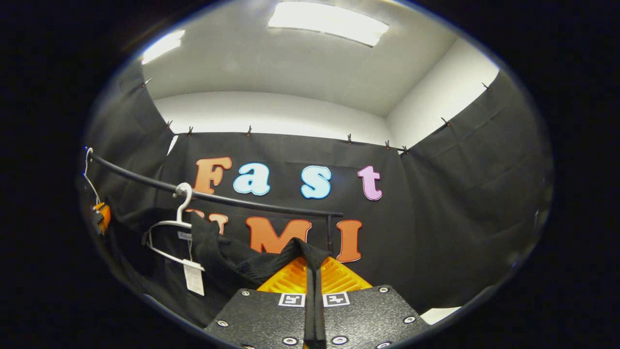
Report the depth value at the spot at (304, 149). -> 109.2 centimeters
Answer this for the image: the rail near (218, 198) closer to the camera than the spot at (343, 187)? (yes/no) -> Yes
Find the distance between the rail near (218, 198) and the spot at (375, 109). -> 267.9 centimeters
Can you tell how far the spot at (375, 109) is from the camera? -> 221.5 centimeters
Is the spot at (329, 139) less than 200 centimeters away from where the picture was taken? (yes/no) -> Yes
Can you tell how far the spot at (301, 197) is from the camera? -> 93.5 centimeters
I need the actual distance from the spot at (301, 197) to the spot at (403, 269), not the on-screen one. -> 94.7 centimeters
